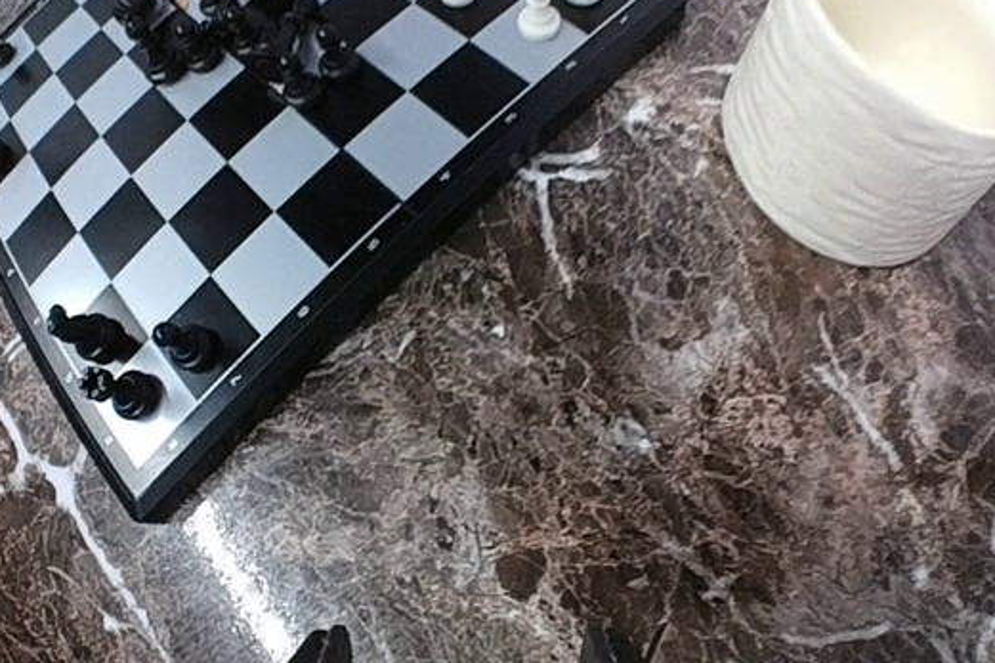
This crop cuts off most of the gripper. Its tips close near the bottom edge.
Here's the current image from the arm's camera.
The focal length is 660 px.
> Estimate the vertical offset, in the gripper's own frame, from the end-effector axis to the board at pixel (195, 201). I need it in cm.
The up/down move of the end effector in its own frame that lines it up with the board at pixel (195, 201) is 3.2 centimeters up.
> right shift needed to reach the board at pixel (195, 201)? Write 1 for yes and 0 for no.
0
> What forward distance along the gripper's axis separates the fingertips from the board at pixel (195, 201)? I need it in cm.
16.2 centimeters more.
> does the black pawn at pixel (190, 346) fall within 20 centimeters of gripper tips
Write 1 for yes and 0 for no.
1
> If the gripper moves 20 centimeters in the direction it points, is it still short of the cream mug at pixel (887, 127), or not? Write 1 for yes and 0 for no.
0
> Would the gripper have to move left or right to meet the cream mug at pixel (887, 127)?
Right, no doubt.
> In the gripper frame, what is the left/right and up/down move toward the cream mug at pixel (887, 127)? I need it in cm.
Go 11.0 centimeters to the right and 7.4 centimeters up.
